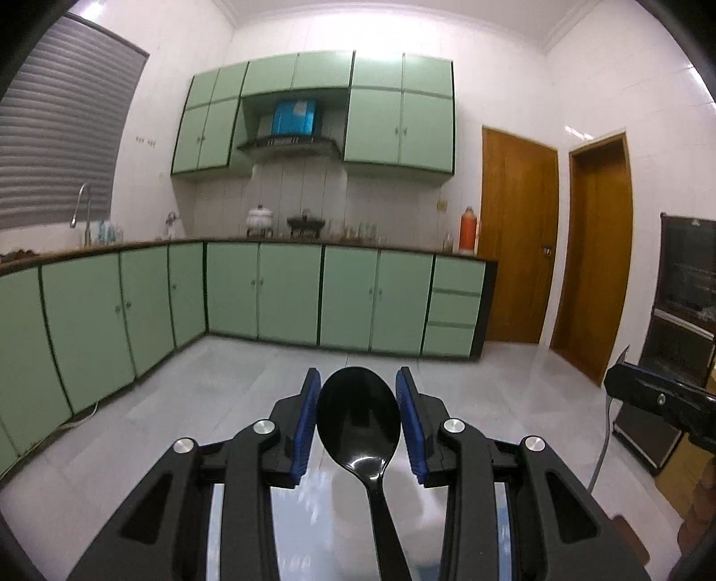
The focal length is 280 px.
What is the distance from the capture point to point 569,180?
188.5 cm

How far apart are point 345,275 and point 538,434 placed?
5.000 feet

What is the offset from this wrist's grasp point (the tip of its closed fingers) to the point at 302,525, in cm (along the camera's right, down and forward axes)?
(-6.3, 22.1, 10.4)

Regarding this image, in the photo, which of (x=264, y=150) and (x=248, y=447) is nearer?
(x=248, y=447)

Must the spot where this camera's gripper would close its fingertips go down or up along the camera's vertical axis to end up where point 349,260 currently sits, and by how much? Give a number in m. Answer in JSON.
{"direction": "up", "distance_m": 0.323}

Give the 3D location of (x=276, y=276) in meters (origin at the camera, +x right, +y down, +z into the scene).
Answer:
(-0.565, -0.190, 1.857)

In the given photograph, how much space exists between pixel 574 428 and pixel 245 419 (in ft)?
5.732

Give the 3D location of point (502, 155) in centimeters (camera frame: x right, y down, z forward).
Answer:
(134.4, -137.5, 201.1)

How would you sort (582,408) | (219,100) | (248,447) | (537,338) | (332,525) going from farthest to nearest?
(537,338) → (219,100) → (582,408) → (332,525) → (248,447)

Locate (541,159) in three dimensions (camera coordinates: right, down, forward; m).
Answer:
(1.808, -1.427, 1.972)

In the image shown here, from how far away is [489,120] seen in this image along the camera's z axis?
6.345ft

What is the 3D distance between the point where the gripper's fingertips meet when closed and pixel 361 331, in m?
1.784

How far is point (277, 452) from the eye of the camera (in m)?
0.071

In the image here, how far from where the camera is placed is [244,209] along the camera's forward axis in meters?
2.278

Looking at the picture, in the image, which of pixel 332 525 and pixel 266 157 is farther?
pixel 266 157

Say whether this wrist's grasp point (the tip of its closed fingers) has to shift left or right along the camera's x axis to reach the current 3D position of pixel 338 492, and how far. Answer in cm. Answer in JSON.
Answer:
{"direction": "left", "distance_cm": 2.3}

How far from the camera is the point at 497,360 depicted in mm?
1977

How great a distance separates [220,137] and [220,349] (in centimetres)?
168.5

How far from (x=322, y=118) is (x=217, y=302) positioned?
1.828m

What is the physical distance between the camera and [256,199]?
7.394 feet

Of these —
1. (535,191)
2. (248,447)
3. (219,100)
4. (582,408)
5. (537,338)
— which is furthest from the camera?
(537,338)

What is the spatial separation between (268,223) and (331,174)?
2.283ft

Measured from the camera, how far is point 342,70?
60.46 inches

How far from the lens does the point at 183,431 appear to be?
0.936 m

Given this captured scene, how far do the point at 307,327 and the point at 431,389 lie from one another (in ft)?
3.112

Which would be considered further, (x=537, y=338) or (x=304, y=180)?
(x=537, y=338)

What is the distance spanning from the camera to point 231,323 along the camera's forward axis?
77.60 inches
